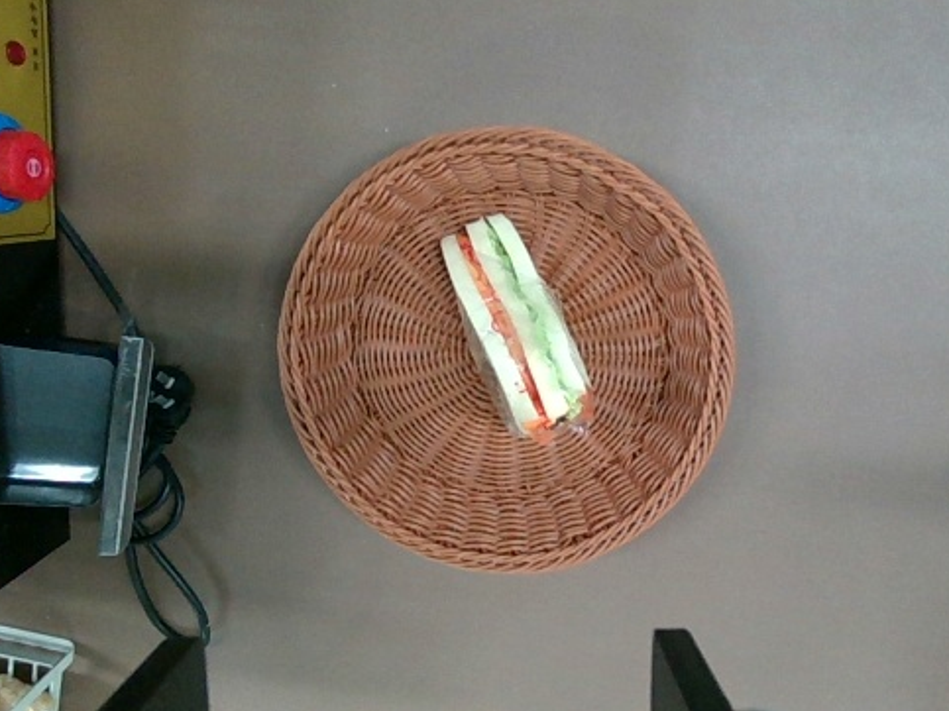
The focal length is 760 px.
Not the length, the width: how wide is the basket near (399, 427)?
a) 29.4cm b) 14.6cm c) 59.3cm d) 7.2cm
a
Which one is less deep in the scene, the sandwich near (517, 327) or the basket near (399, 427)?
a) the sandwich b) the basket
a
